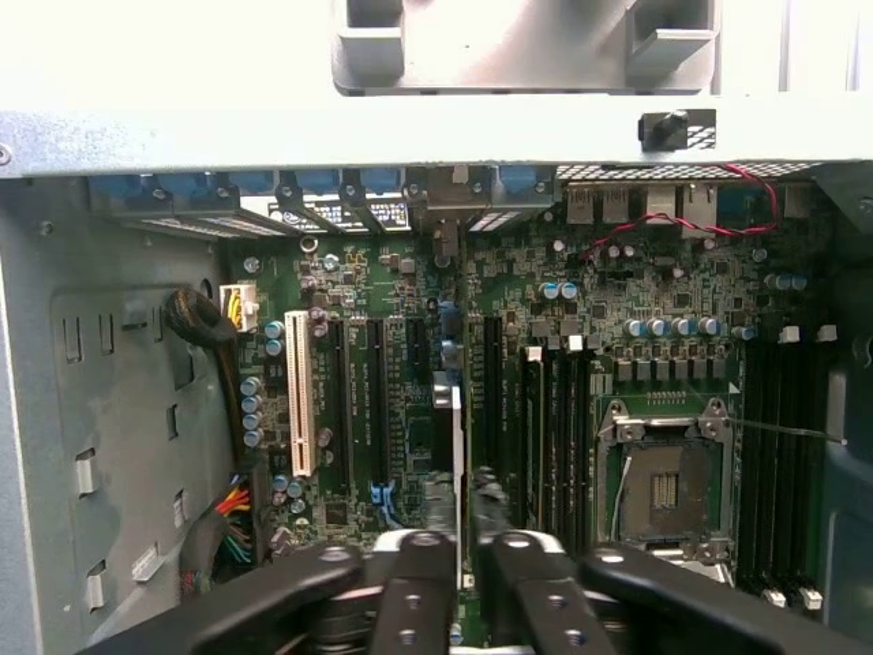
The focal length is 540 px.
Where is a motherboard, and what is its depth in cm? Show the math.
Location: (607, 374)
Opposite edges: (238, 362), (818, 398)
Size in the image = √((818 - 238)² + (398 - 362)²) = 581 px
True size ≈ 31.8 cm
Distance = focal length · true size / size in the image = 540 · 31.8 / 581 = 29.6 cm
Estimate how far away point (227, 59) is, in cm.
28.1
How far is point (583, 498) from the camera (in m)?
0.29
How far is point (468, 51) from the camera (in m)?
0.29
